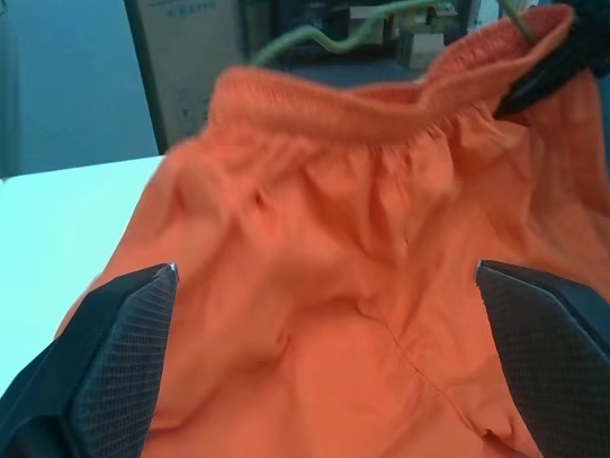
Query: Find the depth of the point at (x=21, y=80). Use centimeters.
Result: 73.9 cm
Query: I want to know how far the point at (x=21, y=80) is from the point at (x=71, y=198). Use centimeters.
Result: 41.9 cm
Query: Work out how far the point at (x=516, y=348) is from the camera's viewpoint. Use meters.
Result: 0.088 m
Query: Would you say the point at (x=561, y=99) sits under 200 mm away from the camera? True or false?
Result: False
